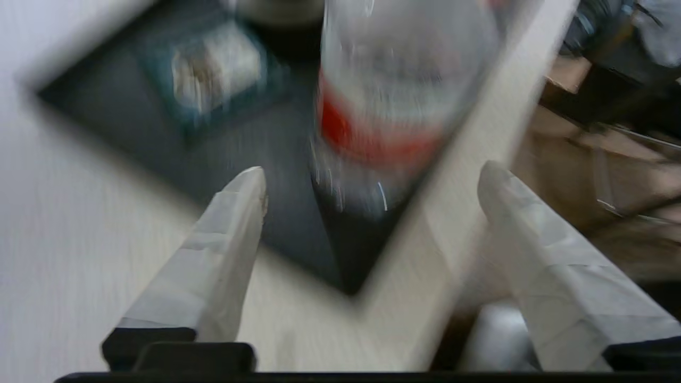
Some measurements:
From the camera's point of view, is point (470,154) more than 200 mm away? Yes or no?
Yes
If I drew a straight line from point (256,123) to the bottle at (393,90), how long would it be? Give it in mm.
~152 mm
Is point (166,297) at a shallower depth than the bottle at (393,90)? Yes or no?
Yes
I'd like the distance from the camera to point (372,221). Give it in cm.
~23.6 cm
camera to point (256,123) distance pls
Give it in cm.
~25.2 cm
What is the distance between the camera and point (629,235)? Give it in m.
~1.136 m
